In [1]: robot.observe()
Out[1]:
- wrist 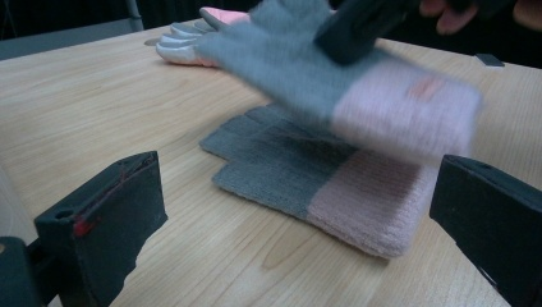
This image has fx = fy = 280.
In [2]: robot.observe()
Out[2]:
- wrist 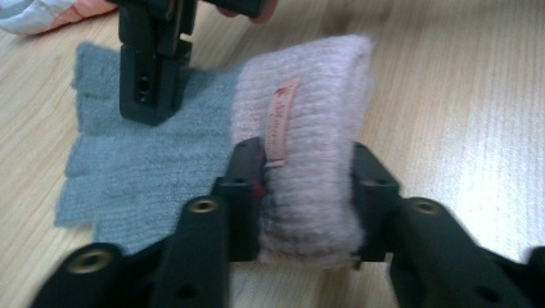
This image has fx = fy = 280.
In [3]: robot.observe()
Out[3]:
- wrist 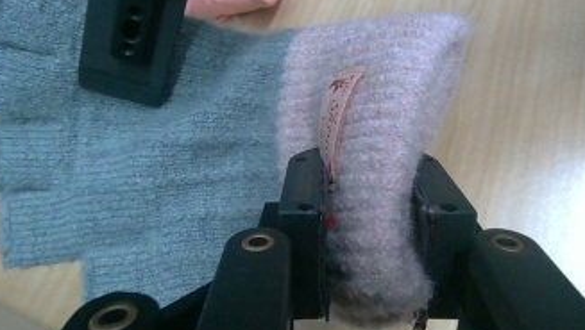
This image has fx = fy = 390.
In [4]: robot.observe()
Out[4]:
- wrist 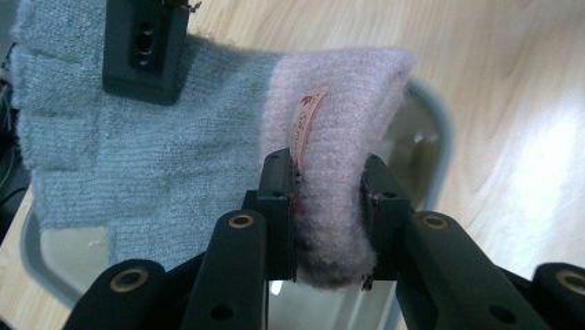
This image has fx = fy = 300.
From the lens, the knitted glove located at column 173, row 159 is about 0.13 meters away.
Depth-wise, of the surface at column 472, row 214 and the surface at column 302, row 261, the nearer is the surface at column 302, row 261.
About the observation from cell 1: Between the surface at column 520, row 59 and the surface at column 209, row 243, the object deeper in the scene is the surface at column 520, row 59.
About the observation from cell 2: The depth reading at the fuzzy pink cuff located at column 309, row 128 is 0.09 meters.
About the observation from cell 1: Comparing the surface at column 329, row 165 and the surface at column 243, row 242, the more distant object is the surface at column 329, row 165.
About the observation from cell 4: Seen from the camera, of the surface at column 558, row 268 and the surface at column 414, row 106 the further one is the surface at column 414, row 106.
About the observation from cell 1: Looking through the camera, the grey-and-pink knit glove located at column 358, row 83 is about 0.13 meters away.
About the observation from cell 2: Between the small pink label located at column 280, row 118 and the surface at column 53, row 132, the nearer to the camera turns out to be the small pink label located at column 280, row 118.
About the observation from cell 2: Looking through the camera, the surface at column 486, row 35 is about 0.13 meters away.
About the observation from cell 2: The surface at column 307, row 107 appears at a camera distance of 0.09 meters.
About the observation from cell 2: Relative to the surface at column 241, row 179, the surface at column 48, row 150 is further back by 0.10 meters.
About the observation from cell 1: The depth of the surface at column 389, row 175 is 0.17 meters.
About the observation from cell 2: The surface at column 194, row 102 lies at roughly 0.13 meters from the camera.
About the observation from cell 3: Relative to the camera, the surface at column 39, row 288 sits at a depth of 0.26 meters.
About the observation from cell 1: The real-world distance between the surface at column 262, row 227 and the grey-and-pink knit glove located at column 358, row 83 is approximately 0.09 meters.
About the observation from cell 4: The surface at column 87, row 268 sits 0.24 meters from the camera.
